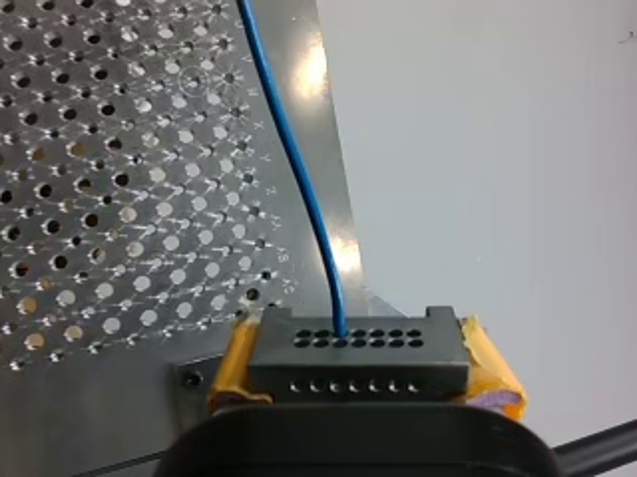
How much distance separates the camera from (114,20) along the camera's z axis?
1.137 ft

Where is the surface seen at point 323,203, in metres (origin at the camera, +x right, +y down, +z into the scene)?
(0.003, -0.022, 0.377)

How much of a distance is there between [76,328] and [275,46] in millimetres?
201

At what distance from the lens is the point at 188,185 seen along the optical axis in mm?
355

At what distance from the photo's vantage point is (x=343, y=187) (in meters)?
0.380

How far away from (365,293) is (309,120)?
0.115 meters

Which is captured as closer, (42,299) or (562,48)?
(42,299)

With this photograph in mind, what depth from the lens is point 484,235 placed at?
826mm

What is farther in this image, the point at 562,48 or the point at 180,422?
the point at 562,48

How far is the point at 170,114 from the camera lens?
13.90 inches

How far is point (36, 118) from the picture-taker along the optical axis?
338mm

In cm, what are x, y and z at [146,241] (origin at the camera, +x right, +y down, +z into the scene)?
(-9.8, 0.2, 34.9)

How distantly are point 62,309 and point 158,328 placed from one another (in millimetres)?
52

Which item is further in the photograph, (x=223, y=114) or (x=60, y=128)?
(x=223, y=114)

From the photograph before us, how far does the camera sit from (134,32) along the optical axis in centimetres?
34.9

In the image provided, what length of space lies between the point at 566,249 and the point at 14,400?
2.456 ft

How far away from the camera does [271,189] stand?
36.8 cm
